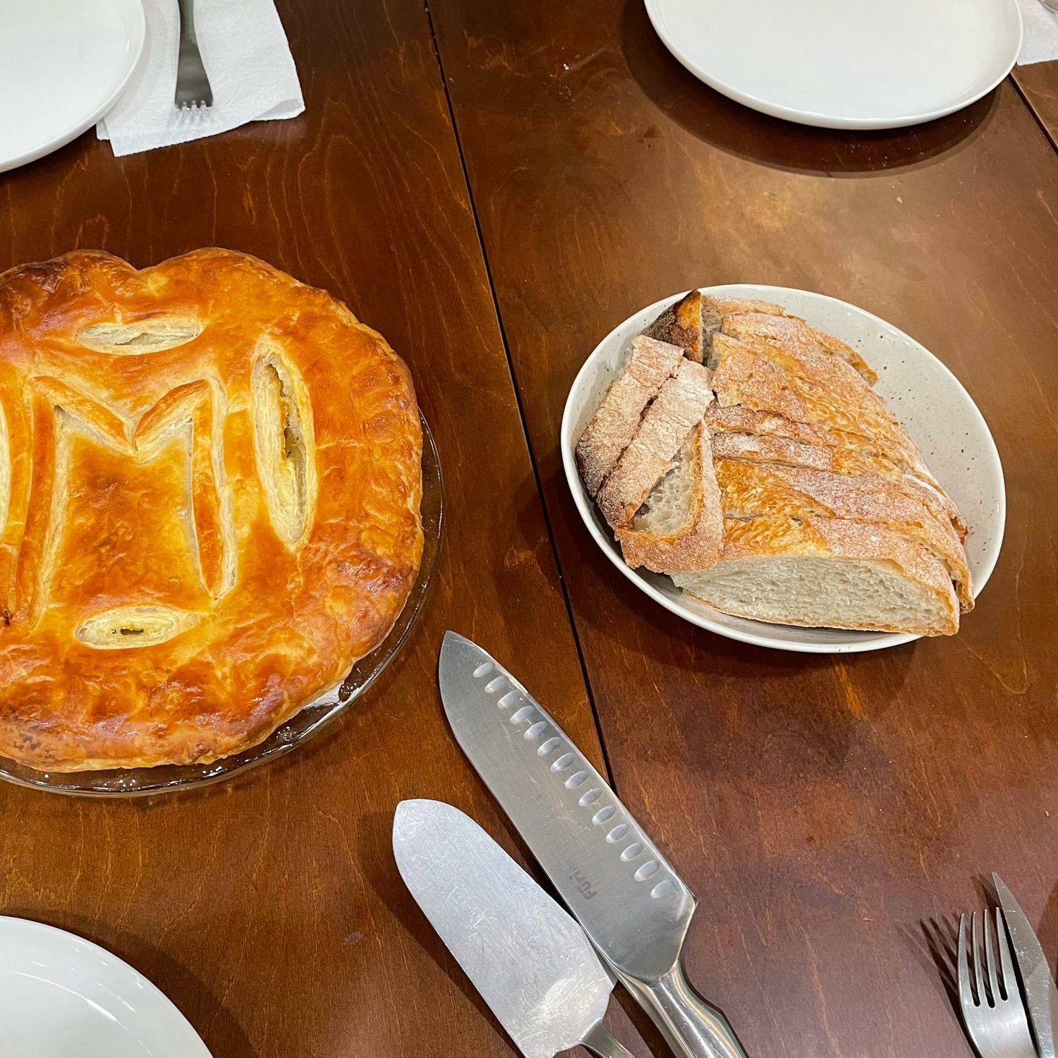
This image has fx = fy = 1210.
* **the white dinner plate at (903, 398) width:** 23.2 centimetres.
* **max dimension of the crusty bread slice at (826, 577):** 13.4 centimetres.
